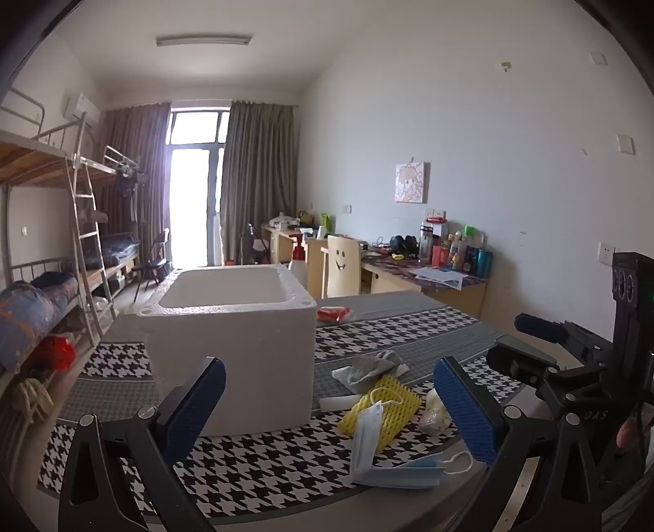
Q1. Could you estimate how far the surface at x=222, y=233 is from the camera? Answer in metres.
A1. 3.399 m

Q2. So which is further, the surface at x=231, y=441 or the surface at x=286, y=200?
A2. the surface at x=286, y=200

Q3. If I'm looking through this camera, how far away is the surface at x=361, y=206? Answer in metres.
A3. 2.185 m

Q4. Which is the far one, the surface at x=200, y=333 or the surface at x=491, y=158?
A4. the surface at x=491, y=158

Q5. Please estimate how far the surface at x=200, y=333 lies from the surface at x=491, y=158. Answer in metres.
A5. 1.470 m

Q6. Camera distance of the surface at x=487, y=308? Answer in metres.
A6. 1.168 m

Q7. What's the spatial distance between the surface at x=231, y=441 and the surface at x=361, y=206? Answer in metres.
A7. 2.181 m

